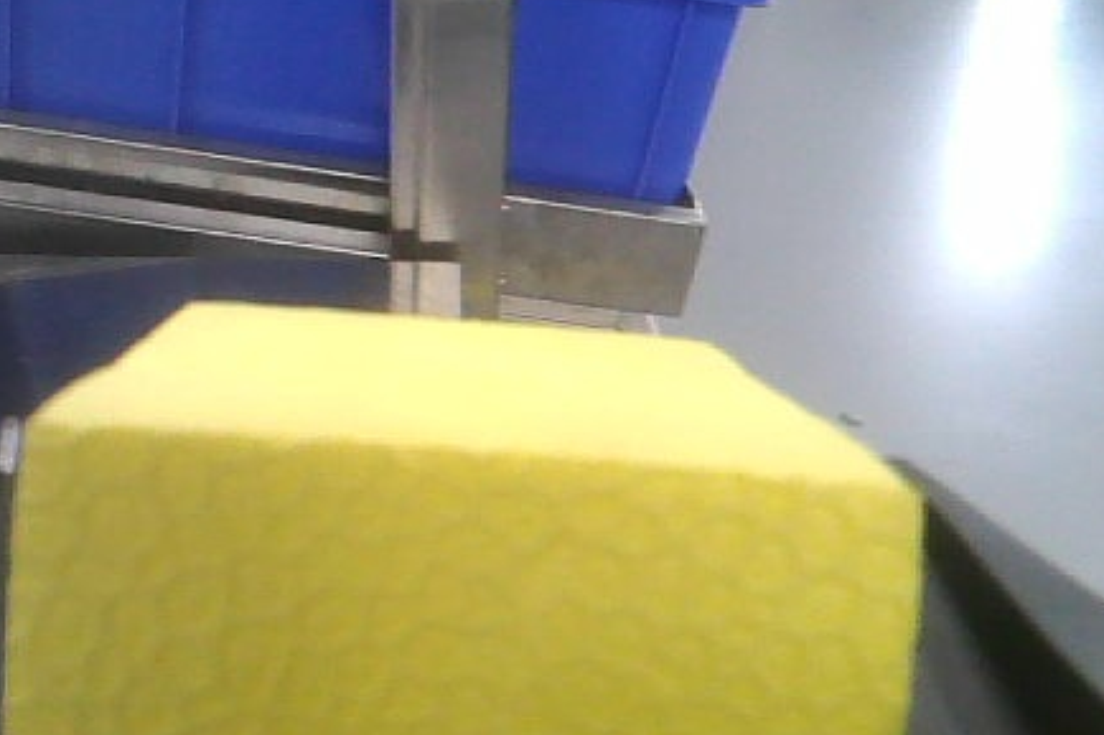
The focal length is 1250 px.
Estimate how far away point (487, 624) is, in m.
0.077
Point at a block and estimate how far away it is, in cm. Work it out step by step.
Pixel: (375, 586)
Opposite edges: (11, 582), (917, 582)
Apparent size = 917 - 11 = 906 px
Actual size ≈ 5.5 cm
Depth = focal length * actual size / apparent size = 1250 * 5.5 / 906 = 7.6 cm
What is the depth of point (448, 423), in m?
0.078
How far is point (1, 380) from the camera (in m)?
0.575
